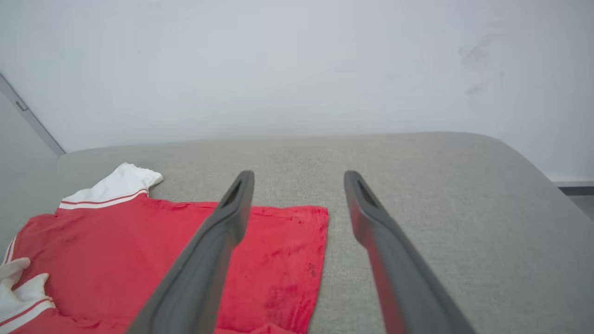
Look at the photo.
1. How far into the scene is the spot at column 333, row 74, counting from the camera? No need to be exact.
about 57 centimetres
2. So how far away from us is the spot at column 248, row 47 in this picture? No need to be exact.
about 56 centimetres
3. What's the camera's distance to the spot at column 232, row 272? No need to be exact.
about 25 centimetres
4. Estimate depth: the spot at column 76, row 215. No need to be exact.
about 35 centimetres
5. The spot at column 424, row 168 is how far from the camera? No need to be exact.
about 35 centimetres
